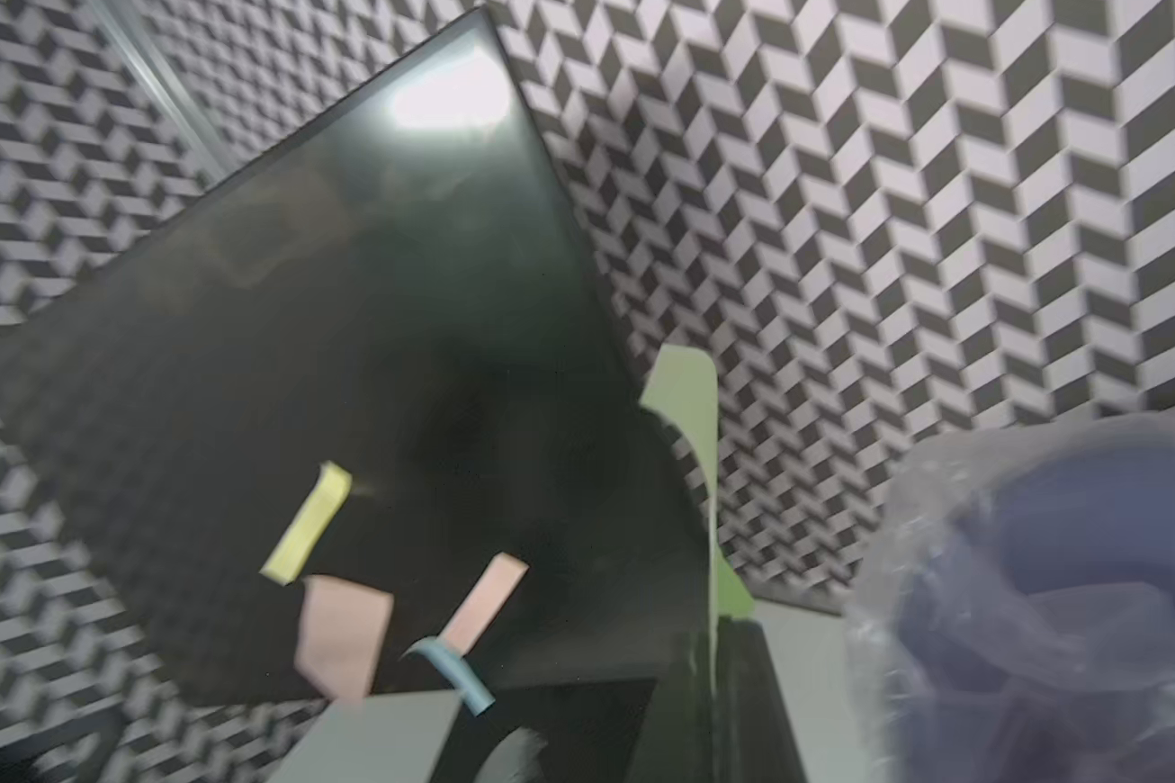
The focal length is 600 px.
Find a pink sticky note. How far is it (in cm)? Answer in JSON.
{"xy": [346, 611], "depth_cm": 43.2}
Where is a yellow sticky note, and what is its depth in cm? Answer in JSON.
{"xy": [328, 495], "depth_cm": 40.7}
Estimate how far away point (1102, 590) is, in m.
0.284
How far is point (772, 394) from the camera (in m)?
0.520
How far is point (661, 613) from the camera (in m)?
0.350
